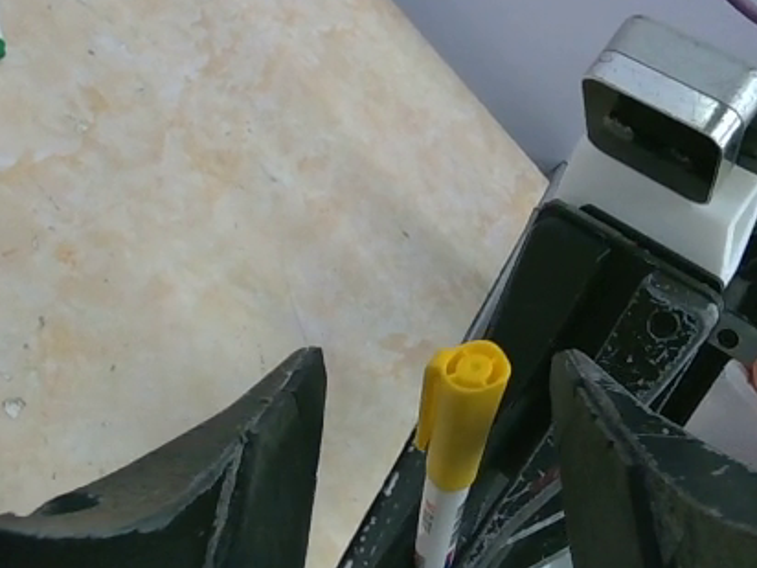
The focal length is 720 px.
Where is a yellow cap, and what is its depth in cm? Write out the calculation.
Pixel: (465, 379)
Opposite edges: (420, 400), (490, 424)
Span in pixels = √((490 − 420)² + (424 − 400)²) = 74 px
Physical span ≈ 1.4 cm
Depth = focal length × physical span ÷ span in pixels = 720 × 1.4 ÷ 74 = 13.6 cm
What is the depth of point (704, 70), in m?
0.18
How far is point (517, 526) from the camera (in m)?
0.20
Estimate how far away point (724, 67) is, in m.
0.17
